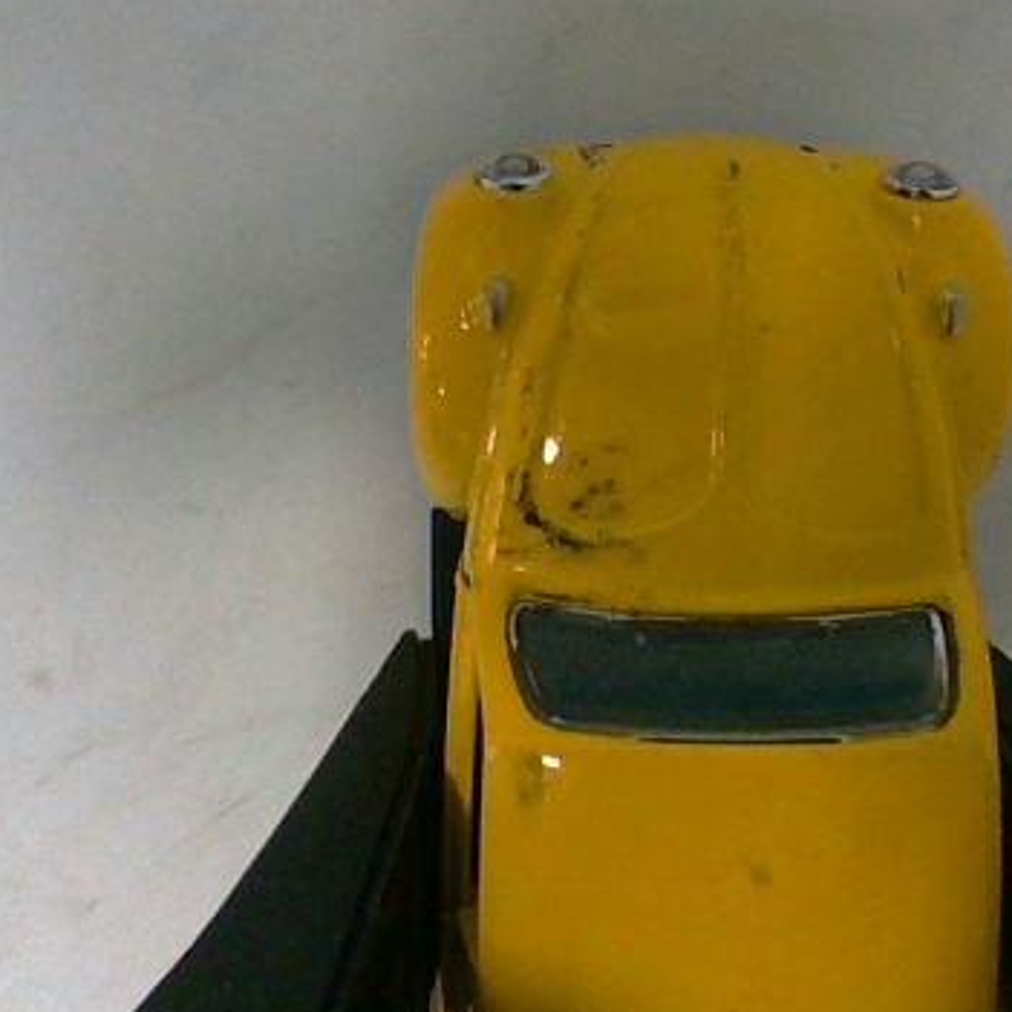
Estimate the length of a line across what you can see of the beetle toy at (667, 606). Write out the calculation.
True span ≈ 3.6 cm
Edges: (454, 606), (978, 606)
Span in pixels = 978 − 454 = 524 px
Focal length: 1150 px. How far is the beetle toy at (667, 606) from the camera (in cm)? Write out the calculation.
Distance from the camera = focal length × true span ÷ span in pixels = 1150 × 3.6 ÷ 524 = 7.9 cm
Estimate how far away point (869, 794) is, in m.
0.071
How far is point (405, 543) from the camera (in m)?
0.108
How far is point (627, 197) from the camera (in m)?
0.082
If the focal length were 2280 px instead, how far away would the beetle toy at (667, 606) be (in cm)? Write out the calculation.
Distance from the camera = focal length × true span ÷ span in pixels = 2280 × 3.6 ÷ 524 = 15.7 cm
